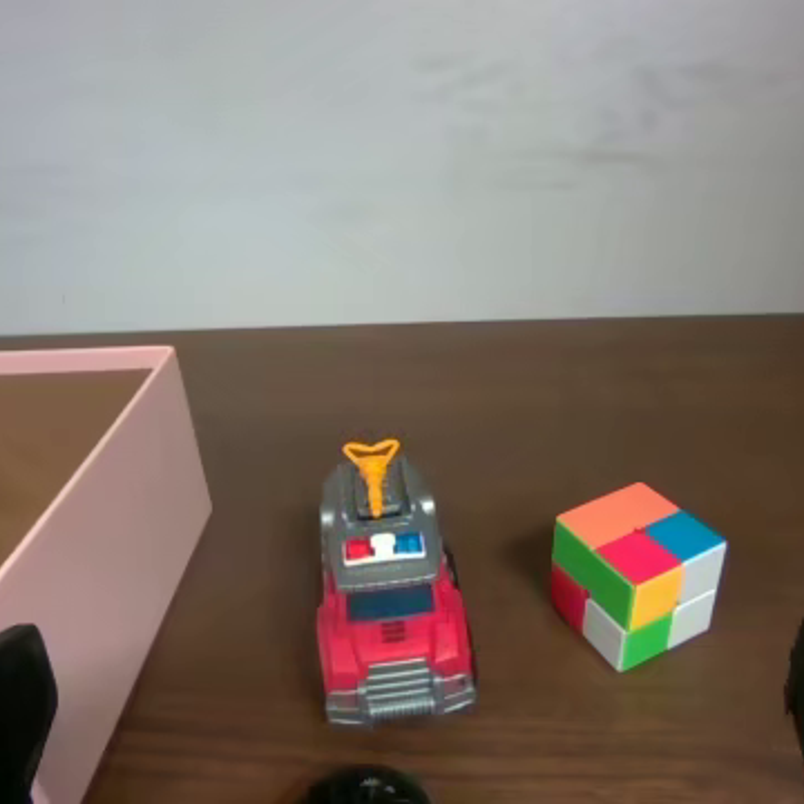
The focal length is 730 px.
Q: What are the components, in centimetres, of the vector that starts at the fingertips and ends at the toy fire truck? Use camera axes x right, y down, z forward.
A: -0.2, 5.4, 16.7
